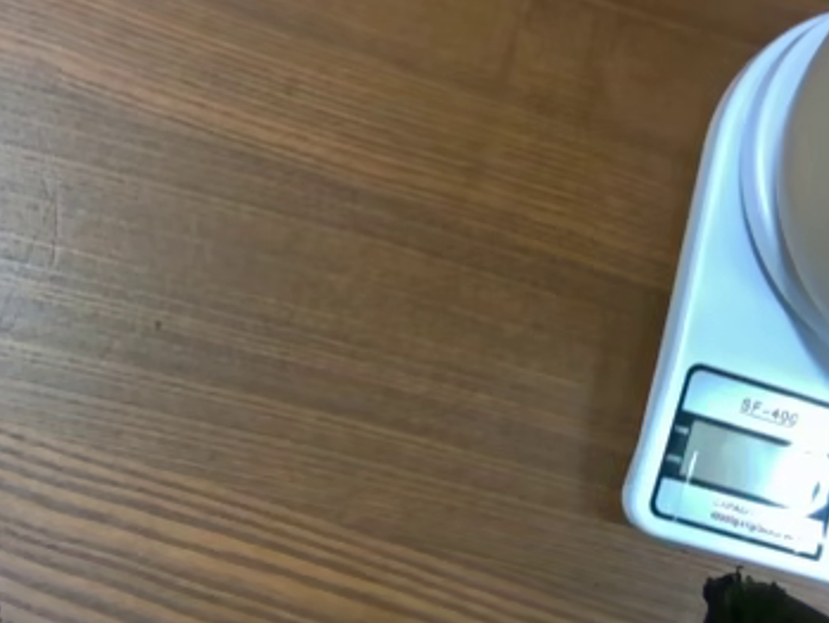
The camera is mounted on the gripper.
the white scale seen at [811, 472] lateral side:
right
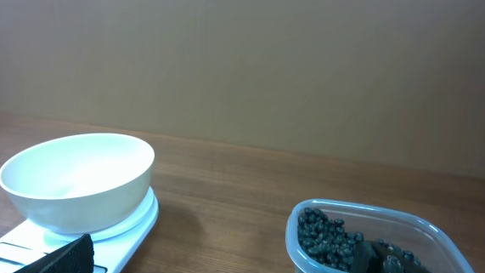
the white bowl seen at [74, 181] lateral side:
left
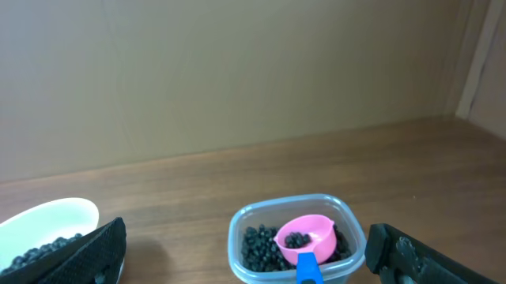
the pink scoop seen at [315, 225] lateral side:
right
